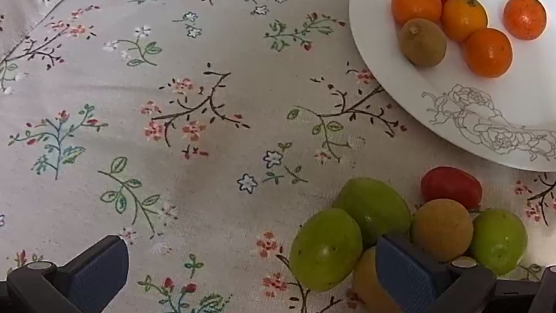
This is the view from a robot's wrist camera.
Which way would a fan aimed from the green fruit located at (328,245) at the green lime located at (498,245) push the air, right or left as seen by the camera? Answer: right
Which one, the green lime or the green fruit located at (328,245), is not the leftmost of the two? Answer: the green lime
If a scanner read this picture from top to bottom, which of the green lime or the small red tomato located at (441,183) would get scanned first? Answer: the small red tomato
